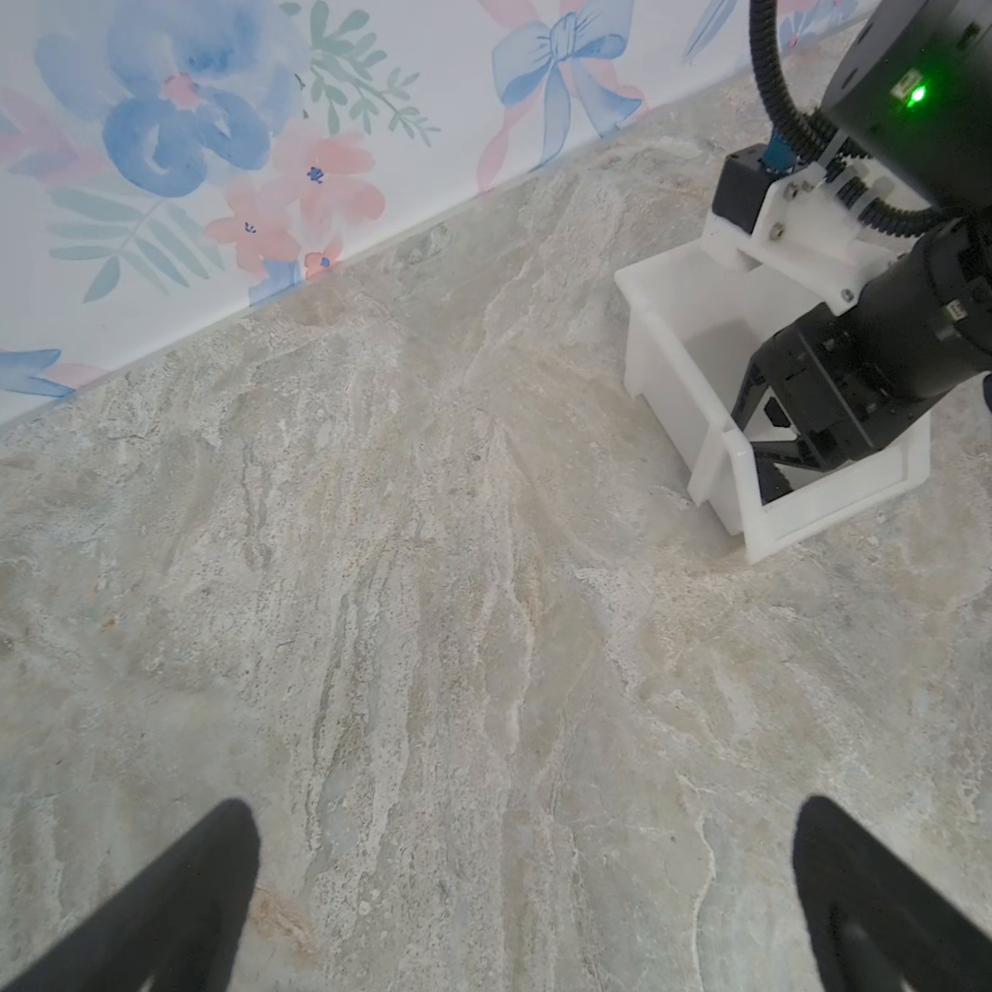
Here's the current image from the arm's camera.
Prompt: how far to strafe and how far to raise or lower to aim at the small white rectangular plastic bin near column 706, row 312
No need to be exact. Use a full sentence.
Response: In the plane at right angles to the fingers, the tool must move to align with the small white rectangular plastic bin by 12 centimeters to the right and 2 centimeters up.

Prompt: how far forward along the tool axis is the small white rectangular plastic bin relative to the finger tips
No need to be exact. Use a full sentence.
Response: Moving straight along its axis, the tool tip reaches the level of the small white rectangular plastic bin after 34 centimeters.

